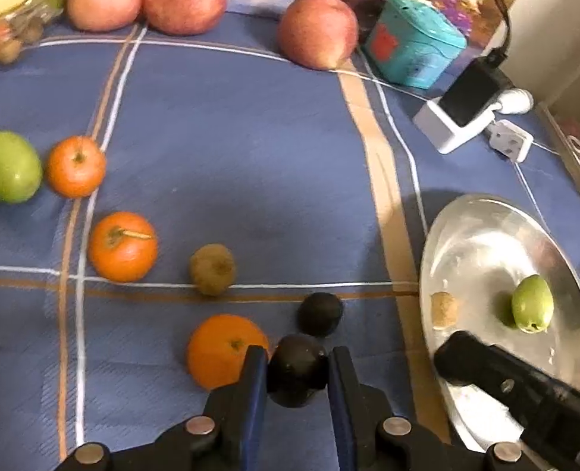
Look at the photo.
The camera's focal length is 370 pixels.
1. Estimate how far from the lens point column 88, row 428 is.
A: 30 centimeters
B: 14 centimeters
B: 14 centimeters
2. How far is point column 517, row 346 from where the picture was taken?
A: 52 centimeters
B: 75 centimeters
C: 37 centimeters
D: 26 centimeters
D: 26 centimeters
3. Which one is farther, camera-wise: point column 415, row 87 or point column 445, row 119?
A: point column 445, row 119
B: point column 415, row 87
B: point column 415, row 87
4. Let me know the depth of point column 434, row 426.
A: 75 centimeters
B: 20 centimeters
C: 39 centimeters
B: 20 centimeters
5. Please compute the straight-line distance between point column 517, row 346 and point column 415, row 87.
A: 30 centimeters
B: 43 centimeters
A: 30 centimeters
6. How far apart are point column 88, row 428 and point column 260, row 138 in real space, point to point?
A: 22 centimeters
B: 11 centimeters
A: 22 centimeters
